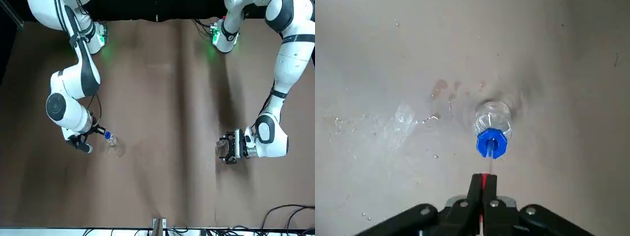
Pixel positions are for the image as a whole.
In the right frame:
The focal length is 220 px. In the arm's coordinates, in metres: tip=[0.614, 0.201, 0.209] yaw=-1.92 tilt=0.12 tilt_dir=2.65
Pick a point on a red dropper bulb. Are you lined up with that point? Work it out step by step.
Red dropper bulb: pixel (484, 179)
Where the gripper would land: (492, 136)
Offset right in the image ≈ 0.001 m
Offset up in the image ≈ 0.013 m (measured parallel to the ground, though from here the point appears below the landing spot)
Image right, in the arm's axes = (cos(yaw), sin(yaw)) = (cos(-1.92), sin(-1.92)) = (-0.342, -0.940)
Image up, in the arm's axes = (-sin(yaw), cos(yaw)) = (0.940, -0.342)
Move = offset right × image right + offset up × image up = 0.001 × (-0.342, -0.940) + 0.013 × (0.940, -0.342) = (0.012, -0.005) m
New position = tip + move = (0.614, 0.201) + (0.012, -0.005) = (0.626, 0.196) m
Distance to move = √(0.012² + (-0.005)²) = 0.013 m
Lined up (within 0.02 m)? 0.013 < 0.02, so yes
